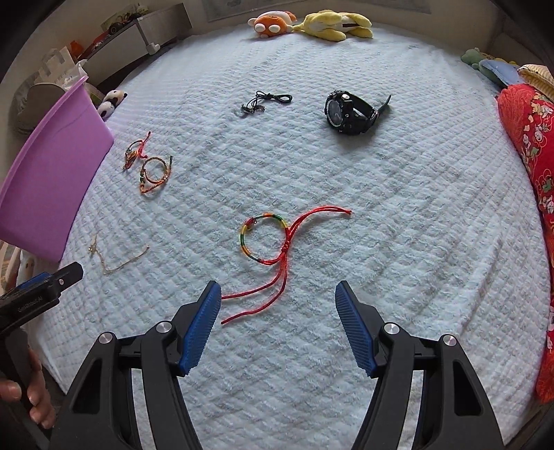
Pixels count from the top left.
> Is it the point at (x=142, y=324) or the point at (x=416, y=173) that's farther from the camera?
The point at (x=416, y=173)
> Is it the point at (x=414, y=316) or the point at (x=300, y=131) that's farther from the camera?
The point at (x=300, y=131)
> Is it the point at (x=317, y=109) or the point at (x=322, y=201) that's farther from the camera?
The point at (x=317, y=109)
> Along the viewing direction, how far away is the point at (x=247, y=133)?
260 mm
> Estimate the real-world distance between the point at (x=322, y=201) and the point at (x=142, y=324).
230 mm
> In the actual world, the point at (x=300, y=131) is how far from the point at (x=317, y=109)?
60 mm
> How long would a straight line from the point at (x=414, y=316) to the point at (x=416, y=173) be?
162 mm
